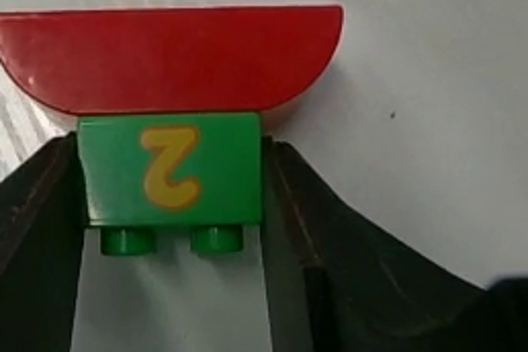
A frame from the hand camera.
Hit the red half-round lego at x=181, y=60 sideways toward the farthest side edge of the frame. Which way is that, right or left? right
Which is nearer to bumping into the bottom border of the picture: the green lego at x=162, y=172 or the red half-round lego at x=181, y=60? the green lego
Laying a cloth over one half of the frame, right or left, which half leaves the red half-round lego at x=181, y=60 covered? left
